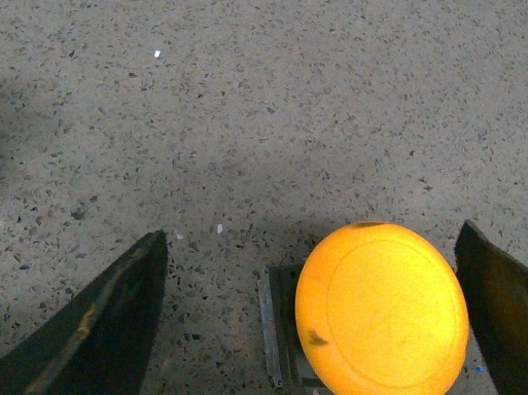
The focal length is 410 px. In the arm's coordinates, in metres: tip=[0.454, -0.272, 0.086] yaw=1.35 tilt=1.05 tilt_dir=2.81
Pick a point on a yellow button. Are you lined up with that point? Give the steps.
Yellow button: at (382, 311)
Spot straight below the gripper: (270, 272)
Offset right in the picture ≈ 0.011 m
Offset up in the picture ≈ -0.018 m
Picture right, in the arm's axes = (cos(yaw), sin(yaw)) = (cos(1.35), sin(1.35)) = (0.219, 0.976)
Picture up, in the arm's axes = (-sin(yaw), cos(yaw)) = (-0.976, 0.219)
Move = offset right × picture right + offset up × picture up = 0.011 × (0.219, 0.976) + (-0.018) × (-0.976, 0.219) = (0.020, 0.007) m
Goal = tip + move = (0.454, -0.272) + (0.020, 0.007) = (0.474, -0.265) m
Distance to move = √(0.020² + 0.007²) = 0.021 m
Lined up (within 0.02 m)? 0.021 ≥ 0.02, so no
